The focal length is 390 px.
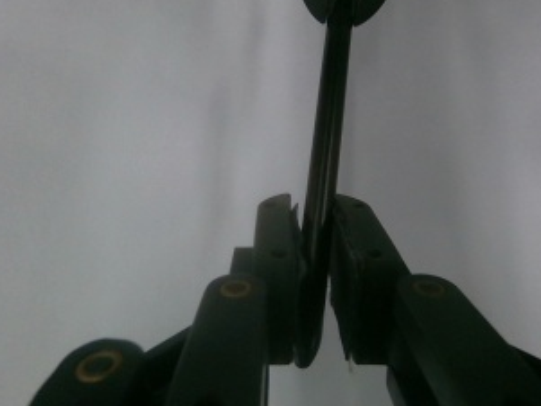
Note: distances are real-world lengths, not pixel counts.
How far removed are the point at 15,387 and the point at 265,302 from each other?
0.429 ft

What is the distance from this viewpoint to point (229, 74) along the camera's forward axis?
171 millimetres

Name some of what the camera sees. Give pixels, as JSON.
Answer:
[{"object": "stick", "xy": [328, 123]}]

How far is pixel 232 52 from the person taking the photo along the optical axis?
173 mm

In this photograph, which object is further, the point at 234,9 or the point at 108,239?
the point at 234,9

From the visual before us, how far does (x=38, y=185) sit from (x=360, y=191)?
13.1 cm

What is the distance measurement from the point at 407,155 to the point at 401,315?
112 mm

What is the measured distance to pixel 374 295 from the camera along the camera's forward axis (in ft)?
0.24

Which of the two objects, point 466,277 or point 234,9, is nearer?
point 466,277

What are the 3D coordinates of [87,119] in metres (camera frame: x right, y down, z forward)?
(-0.077, -0.035, 0.165)

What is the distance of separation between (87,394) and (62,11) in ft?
0.59

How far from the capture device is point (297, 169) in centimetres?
16.2

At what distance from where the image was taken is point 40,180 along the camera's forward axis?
6.26 inches

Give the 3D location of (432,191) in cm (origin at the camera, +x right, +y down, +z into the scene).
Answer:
(6.7, -0.5, 16.1)

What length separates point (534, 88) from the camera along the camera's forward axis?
0.17 m

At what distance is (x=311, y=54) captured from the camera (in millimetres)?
174

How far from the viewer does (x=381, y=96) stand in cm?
16.9

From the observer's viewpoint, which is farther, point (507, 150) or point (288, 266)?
point (507, 150)
